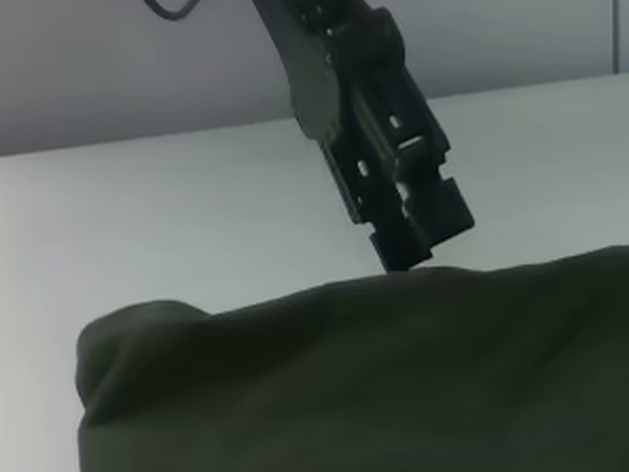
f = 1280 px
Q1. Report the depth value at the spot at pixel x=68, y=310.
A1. 55.5 centimeters.

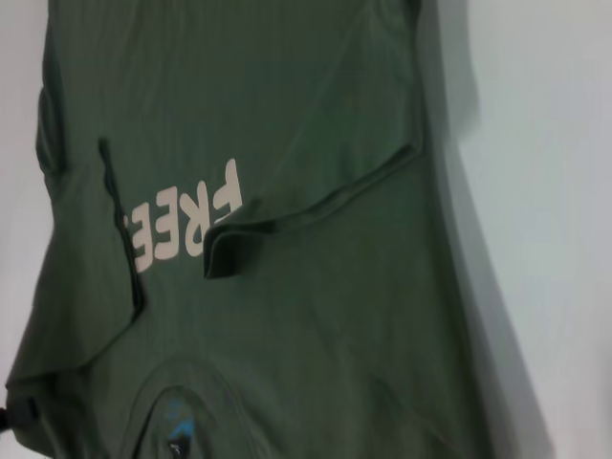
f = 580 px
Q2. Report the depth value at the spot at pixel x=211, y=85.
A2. 40.2 centimeters.

